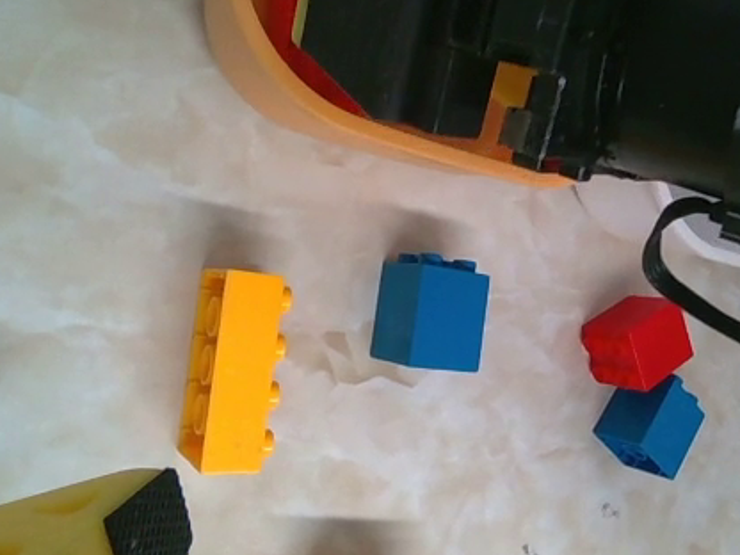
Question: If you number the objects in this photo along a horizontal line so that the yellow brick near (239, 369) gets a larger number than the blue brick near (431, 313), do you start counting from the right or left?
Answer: right

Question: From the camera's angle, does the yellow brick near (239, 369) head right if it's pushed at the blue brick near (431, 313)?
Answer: yes

